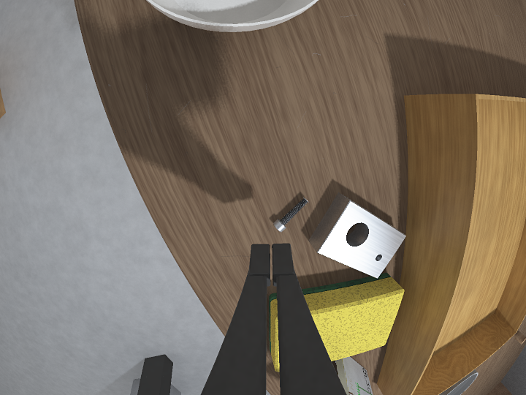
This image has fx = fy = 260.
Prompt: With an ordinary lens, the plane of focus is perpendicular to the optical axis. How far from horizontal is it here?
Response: 19 degrees.

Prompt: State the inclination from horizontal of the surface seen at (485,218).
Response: 0 degrees.

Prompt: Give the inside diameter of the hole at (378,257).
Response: 6 mm.

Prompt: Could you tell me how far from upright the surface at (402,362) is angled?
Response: 0 degrees.

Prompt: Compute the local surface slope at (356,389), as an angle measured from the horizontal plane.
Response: 78 degrees.

